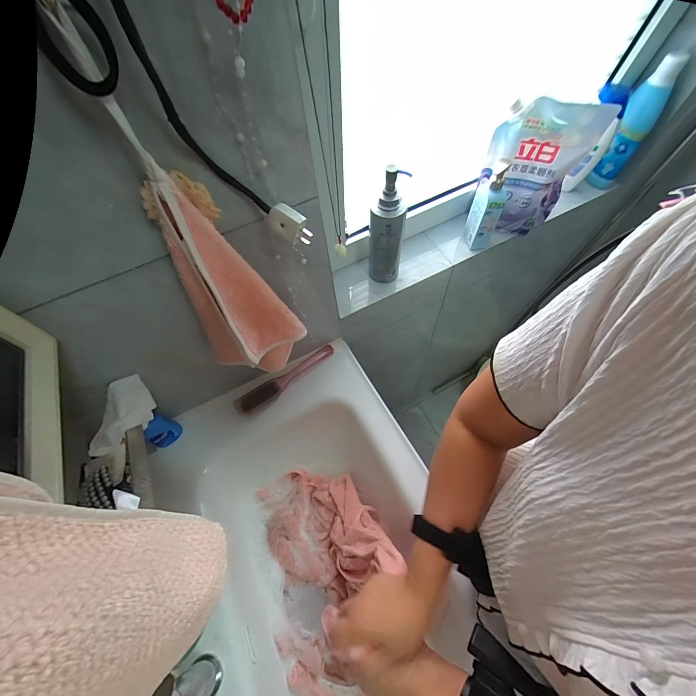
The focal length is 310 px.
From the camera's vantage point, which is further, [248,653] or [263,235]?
[248,653]

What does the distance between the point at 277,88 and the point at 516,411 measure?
0.39m

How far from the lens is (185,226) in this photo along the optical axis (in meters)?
0.31

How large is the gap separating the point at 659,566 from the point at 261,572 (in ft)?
2.04

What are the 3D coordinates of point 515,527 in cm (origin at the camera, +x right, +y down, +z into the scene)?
(15.2, 16.3, 28.4)

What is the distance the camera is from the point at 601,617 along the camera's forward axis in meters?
0.20

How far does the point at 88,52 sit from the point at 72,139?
0.258 feet

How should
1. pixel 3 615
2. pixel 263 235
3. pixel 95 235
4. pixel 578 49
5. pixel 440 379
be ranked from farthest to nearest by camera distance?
pixel 440 379 > pixel 578 49 > pixel 263 235 > pixel 95 235 > pixel 3 615

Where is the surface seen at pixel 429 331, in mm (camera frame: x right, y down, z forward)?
(247, -50, 945)

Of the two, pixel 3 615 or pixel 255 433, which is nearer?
pixel 3 615

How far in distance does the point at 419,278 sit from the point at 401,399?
2.625ft

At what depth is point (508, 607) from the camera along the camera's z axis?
12.24 inches

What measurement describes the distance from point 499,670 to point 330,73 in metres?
0.68

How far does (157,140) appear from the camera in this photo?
0.959ft

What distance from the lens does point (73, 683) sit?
14.6 cm

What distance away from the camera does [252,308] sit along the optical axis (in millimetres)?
428

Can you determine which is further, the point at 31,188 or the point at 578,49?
the point at 578,49

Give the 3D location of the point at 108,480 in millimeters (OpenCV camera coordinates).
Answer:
(-331, 183, 433)

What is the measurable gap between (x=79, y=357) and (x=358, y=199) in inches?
23.99

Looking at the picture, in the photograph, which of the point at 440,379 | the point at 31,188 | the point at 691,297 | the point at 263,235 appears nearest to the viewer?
the point at 691,297

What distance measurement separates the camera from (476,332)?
47.84 inches

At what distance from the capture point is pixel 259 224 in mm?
404

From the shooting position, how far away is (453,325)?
105.0 cm
